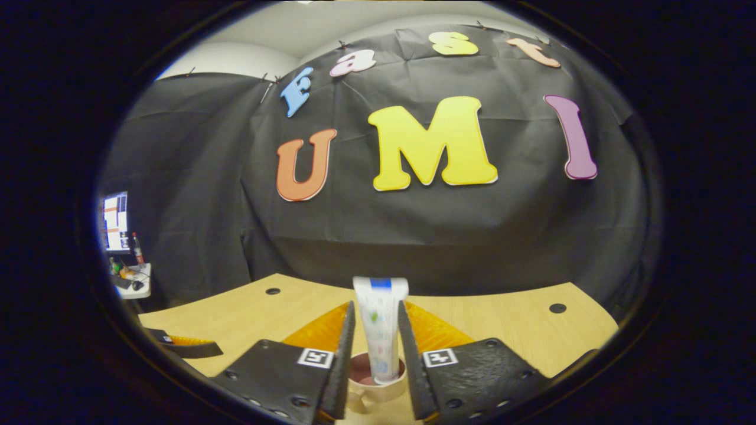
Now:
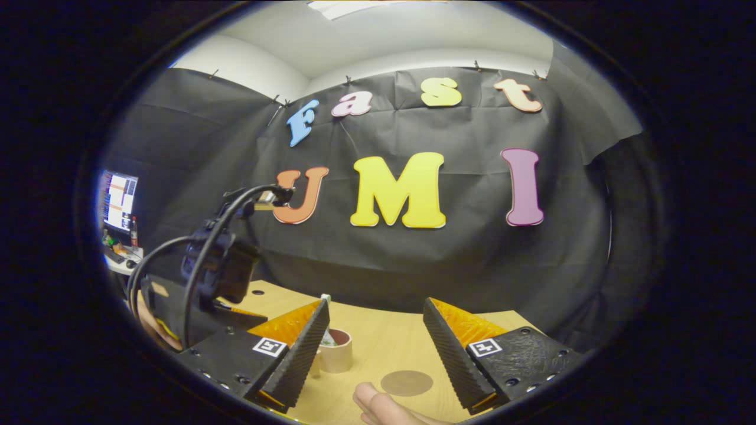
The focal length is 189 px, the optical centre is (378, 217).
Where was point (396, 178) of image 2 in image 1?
[425, 127]
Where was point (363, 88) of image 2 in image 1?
[362, 48]
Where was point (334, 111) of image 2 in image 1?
[333, 72]
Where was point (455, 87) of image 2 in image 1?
[467, 40]
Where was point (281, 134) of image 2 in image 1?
[276, 107]
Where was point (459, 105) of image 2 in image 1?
[477, 54]
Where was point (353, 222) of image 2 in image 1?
[377, 186]
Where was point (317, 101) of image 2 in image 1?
[311, 68]
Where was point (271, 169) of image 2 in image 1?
[269, 145]
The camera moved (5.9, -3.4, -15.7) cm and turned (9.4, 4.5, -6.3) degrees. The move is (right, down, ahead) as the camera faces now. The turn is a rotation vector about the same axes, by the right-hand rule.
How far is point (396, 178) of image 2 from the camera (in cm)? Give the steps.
In image 1: (425, 127)
Lens distortion: too large to triangulate
Estimated depth ≈ 70.5 cm
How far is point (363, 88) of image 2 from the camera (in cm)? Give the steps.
In image 1: (362, 48)
Lens distortion: too large to triangulate
Estimated depth ≈ 91.2 cm
